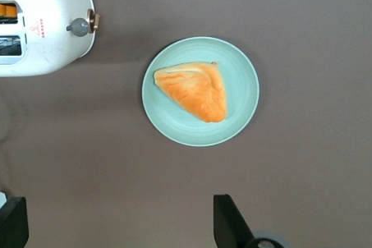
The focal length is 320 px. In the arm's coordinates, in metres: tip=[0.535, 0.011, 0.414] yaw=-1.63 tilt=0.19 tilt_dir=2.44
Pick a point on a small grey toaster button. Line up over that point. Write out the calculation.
Small grey toaster button: pixel (78, 28)
Going straight down, the gripper lands at: (164, 50)
Offset right in the image ≈ -0.104 m
Offset up in the image ≈ 0.052 m
Image right, in the arm's axes = (cos(yaw), sin(yaw)) = (cos(-1.63), sin(-1.63)) = (-0.059, -0.998)
Image up, in the arm's axes = (-sin(yaw), cos(yaw)) = (0.998, -0.059)
Move = offset right × image right + offset up × image up = -0.104 × (-0.059, -0.998) + 0.052 × (0.998, -0.059) = (0.058, 0.101) m
Goal = tip + move = (0.535, 0.011) + (0.058, 0.101) = (0.593, 0.112) m
Length of the move = √(0.058² + 0.101²) = 0.116 m
Lined up before moving (within 0.02 m)? 0.116 ≥ 0.02, so no
